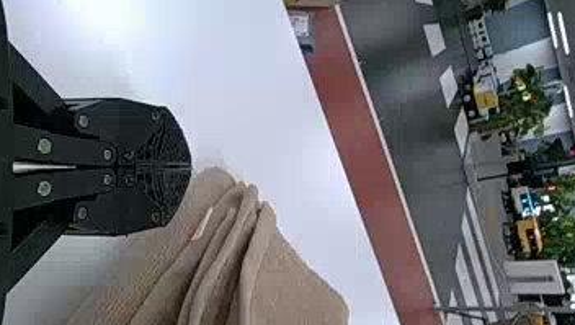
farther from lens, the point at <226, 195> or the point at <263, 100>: the point at <263, 100>
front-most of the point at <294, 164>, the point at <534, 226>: the point at <294, 164>
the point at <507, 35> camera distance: 38.1 feet
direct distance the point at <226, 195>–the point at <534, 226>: 31.0 feet
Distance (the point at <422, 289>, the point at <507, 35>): 39.3 feet
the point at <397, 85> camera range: 12.7 feet
